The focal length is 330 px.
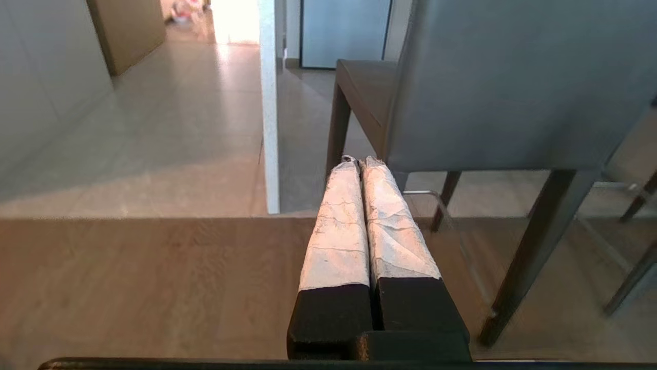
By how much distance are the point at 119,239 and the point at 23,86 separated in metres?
0.783

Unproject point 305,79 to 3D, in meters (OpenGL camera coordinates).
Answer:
(-0.162, 0.756, -2.287)

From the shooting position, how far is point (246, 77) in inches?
89.54

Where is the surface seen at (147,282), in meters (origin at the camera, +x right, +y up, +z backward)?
(-0.493, -0.252, -0.900)

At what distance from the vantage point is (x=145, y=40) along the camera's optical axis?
8.117 feet

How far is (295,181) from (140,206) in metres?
0.554

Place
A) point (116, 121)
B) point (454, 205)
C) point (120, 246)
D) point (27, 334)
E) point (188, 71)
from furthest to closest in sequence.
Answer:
point (188, 71)
point (116, 121)
point (454, 205)
point (120, 246)
point (27, 334)

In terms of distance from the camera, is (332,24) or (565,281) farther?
(332,24)

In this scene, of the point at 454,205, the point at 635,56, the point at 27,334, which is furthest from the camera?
the point at 454,205

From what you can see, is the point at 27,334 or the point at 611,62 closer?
the point at 611,62

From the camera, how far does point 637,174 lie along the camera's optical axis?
53.23 inches

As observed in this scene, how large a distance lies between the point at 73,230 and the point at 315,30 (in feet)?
6.291

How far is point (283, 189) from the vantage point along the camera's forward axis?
1.284 m

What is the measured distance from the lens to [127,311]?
32.76 inches

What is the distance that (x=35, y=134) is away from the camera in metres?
1.313

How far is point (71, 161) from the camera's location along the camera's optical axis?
1.297 meters

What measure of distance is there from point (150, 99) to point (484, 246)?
1832 millimetres

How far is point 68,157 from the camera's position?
4.313 ft

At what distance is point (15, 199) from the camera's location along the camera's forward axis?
1103 mm

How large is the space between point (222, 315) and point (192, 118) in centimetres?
117.7

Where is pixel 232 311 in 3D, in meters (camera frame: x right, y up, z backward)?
(-0.249, -0.312, -0.859)

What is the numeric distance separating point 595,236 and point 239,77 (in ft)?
6.927

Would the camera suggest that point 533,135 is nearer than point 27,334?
Yes
